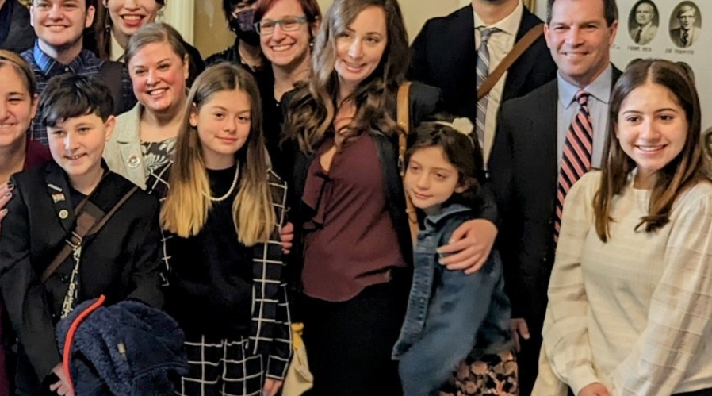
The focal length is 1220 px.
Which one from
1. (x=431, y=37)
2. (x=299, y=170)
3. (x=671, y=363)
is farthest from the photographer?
(x=431, y=37)

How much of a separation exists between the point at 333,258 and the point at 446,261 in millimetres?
259

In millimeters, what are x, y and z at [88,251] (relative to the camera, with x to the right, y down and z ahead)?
(-567, 111, 2546)

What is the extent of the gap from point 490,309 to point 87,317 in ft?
2.93

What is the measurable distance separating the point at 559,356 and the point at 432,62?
1104 millimetres

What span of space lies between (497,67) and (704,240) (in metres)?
1.05

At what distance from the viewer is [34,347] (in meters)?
2.51

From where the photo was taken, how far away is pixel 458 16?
11.1ft

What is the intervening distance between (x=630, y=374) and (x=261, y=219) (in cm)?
83

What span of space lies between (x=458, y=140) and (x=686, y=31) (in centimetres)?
158

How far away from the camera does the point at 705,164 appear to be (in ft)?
7.94

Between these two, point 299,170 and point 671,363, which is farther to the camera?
point 299,170

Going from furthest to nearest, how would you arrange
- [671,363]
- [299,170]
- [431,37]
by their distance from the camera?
[431,37]
[299,170]
[671,363]

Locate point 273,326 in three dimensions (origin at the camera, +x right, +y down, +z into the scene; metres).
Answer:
(-0.19, 0.29, 2.75)

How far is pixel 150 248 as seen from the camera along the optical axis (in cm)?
259

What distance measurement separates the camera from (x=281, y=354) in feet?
9.16

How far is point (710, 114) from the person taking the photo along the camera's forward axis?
401 cm

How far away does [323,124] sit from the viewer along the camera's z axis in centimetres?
282

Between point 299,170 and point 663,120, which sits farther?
point 299,170

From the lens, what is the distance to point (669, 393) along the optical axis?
7.72 feet

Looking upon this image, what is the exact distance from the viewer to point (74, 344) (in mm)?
2469

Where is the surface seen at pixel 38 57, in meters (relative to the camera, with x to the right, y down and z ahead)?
(-0.82, -0.37, 3.12)

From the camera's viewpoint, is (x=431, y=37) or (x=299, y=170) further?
(x=431, y=37)
